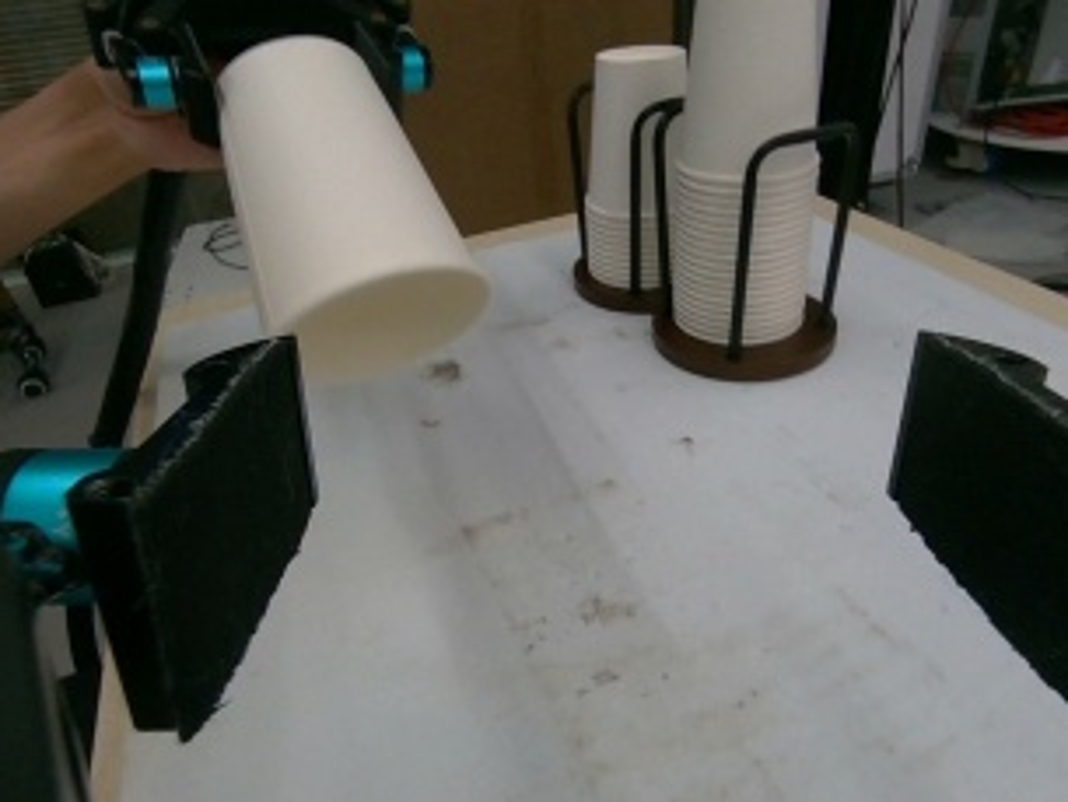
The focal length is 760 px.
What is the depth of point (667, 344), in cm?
44.0
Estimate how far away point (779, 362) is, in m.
0.41
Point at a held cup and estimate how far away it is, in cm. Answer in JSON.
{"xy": [341, 211], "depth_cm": 20.1}
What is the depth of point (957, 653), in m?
0.26
